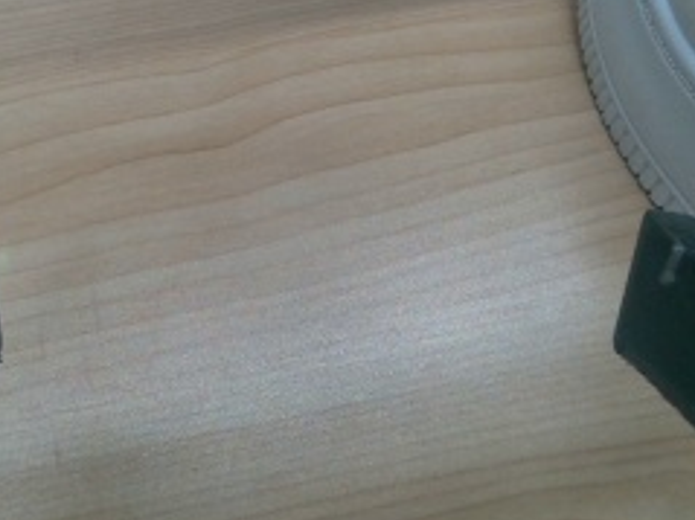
For pixel 426,283 versus pixel 469,45, closer to the camera is pixel 426,283.
For pixel 632,27 versus pixel 283,344, closer to the camera is pixel 283,344.
For pixel 106,367 versus pixel 370,94, closer to the camera is pixel 106,367.
From where the picture was taken, pixel 300,518 is about 4.7 in away.
